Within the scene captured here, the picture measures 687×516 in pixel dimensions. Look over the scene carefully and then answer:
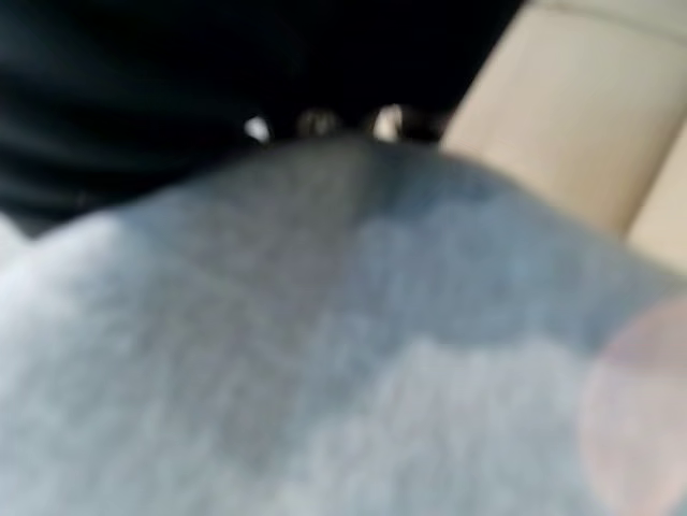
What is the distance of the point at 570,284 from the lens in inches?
2.73

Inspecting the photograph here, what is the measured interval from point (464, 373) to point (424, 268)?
2.1 centimetres

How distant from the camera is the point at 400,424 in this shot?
5.9 cm

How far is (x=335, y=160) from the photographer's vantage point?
0.073 metres

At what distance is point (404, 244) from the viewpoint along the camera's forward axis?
7.0 cm

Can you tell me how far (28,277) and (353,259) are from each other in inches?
2.37

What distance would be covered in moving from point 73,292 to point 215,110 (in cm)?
4.2

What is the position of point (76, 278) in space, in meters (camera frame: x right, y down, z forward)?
(-0.046, 0.001, 0.063)

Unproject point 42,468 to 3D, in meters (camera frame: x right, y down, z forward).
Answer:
(-0.044, 0.030, 0.052)

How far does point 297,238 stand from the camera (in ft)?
0.224

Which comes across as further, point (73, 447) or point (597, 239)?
point (597, 239)

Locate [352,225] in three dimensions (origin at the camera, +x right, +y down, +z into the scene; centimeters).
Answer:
(0.5, -1.0, 7.0)

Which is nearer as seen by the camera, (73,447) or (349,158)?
(73,447)

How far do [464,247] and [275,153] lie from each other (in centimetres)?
4.4

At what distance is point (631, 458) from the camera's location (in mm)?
60

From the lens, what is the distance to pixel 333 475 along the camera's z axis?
0.063m

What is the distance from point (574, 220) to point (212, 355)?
0.083 meters

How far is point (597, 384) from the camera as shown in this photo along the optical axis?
64mm

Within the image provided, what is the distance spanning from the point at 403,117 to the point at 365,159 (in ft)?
0.055

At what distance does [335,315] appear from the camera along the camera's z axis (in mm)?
65
